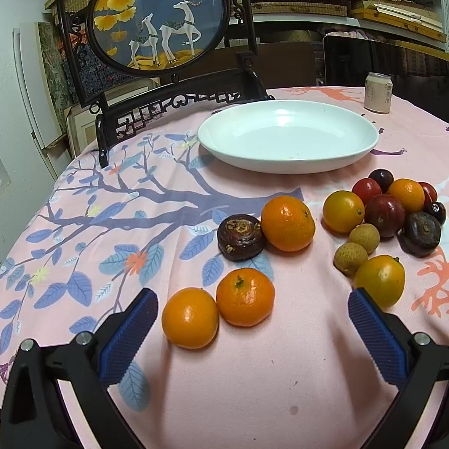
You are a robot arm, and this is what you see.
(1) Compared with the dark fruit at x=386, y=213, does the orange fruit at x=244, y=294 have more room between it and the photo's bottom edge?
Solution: No
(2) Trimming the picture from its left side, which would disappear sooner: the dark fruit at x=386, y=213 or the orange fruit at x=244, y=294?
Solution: The orange fruit
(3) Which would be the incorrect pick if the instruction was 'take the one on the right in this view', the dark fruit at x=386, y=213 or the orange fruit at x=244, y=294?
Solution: The orange fruit
